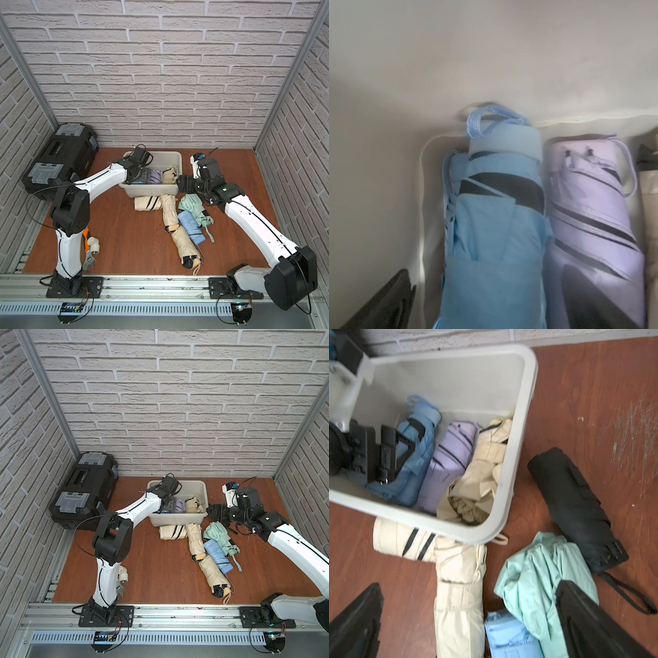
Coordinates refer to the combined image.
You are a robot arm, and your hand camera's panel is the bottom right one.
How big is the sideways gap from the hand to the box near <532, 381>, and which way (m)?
right 0.063 m

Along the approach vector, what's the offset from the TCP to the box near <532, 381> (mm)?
174 mm

